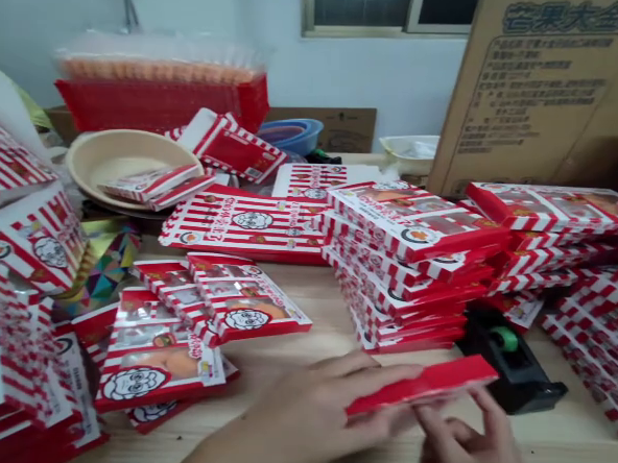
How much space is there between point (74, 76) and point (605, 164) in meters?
1.070

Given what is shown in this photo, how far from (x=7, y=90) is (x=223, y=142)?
3.229ft

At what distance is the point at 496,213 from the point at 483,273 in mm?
102

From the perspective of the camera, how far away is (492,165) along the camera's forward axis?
0.507m

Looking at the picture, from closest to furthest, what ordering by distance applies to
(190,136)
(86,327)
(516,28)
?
(516,28), (86,327), (190,136)

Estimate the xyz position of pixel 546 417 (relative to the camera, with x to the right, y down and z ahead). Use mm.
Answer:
(280, 291, 375)

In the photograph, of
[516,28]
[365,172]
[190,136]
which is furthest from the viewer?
[365,172]

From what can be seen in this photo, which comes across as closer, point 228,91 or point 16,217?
point 16,217

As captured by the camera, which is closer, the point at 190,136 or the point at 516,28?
the point at 516,28

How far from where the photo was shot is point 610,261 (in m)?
0.437

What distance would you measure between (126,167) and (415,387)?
0.755m

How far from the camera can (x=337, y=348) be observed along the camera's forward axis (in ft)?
1.531

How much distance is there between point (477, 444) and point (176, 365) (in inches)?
12.49

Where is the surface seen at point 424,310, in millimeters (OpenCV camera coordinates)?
(141, 129, 397)

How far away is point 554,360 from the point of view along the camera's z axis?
1.499 ft

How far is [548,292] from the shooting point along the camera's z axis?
1.688ft

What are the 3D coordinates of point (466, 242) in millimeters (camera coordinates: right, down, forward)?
(167, 17, 349)

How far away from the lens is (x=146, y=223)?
71.0 centimetres

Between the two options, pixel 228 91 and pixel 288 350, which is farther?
pixel 228 91

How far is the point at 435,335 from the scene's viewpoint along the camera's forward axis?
1.475ft

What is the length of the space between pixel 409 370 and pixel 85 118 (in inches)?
38.83

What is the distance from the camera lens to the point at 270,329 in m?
0.432

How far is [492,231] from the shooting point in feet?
1.176
